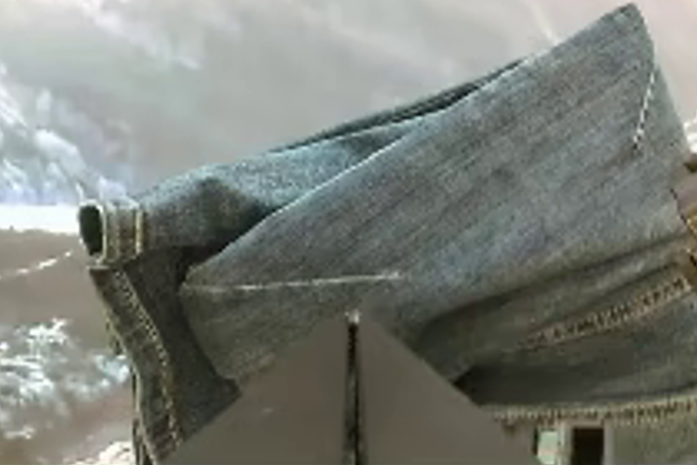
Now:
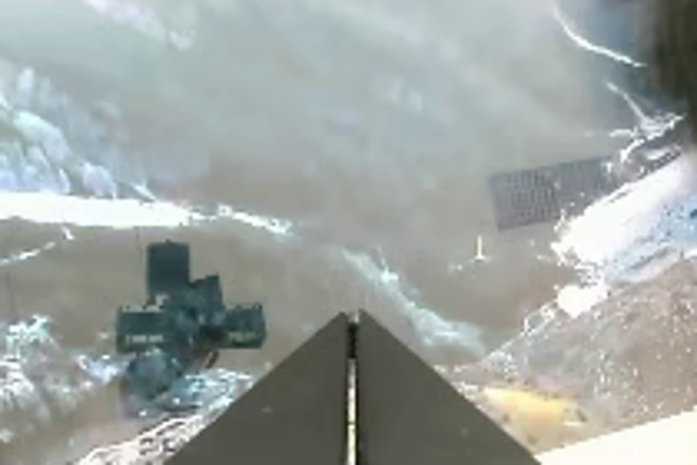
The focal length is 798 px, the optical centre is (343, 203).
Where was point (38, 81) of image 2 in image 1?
[55, 102]
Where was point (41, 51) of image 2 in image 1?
[57, 73]
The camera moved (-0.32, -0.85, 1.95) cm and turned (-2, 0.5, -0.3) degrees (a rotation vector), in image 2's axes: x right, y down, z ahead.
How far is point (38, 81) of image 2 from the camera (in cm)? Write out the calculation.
Match in image 1: (55, 102)
Lens distortion: small
Without the rotation = (55, 102) rotated by (2, -0.5, 0.3) degrees = (46, 72)
Shift in y = 72 - 81 = -9 px, too small to triangulate
Depth ≈ 42.8 cm
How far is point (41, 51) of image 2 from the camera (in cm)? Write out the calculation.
Match in image 1: (57, 73)
Lens distortion: small
Without the rotation = (57, 73) rotated by (2, -0.5, 0.3) degrees = (48, 42)
Shift in y = 42 - 51 = -9 px, too small to triangulate
Depth ≈ 43.1 cm
